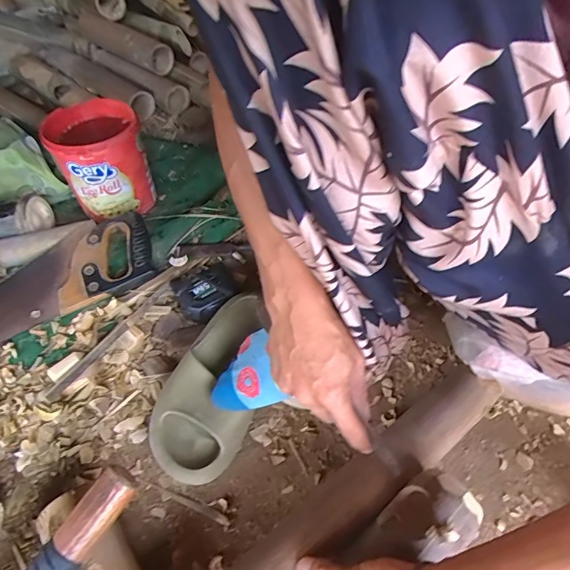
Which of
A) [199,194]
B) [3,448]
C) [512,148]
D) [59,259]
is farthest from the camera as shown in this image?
[199,194]

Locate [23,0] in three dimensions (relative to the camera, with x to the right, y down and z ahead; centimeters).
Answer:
(-85.5, -92.8, 133.4)

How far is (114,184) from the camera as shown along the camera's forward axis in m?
0.645

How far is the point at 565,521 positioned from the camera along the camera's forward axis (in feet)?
0.798

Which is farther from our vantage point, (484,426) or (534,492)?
(484,426)

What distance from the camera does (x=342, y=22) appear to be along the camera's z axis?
0.519 ft

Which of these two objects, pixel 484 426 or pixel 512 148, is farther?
pixel 484 426

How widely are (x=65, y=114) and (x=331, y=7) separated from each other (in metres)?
0.629

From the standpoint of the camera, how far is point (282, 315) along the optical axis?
34.8 centimetres

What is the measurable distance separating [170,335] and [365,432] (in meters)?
0.320

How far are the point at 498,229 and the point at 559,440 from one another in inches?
14.62

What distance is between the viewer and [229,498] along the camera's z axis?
0.453m

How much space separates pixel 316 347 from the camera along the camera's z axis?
1.111 feet

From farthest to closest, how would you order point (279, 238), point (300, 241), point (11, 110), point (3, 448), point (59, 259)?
point (11, 110) > point (59, 259) > point (3, 448) > point (279, 238) > point (300, 241)

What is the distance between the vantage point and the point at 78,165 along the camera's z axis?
0.607 m

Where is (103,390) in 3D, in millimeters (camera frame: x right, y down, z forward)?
(-232, 135, 522)

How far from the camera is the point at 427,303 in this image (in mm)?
597

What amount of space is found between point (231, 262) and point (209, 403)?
0.250m

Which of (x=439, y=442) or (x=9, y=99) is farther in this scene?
(x=9, y=99)

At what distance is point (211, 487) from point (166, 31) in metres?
0.925

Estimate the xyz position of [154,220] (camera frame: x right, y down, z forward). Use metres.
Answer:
(-0.220, -0.109, 0.689)

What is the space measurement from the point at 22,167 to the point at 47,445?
44.7 cm

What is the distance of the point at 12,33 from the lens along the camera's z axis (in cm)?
93.7
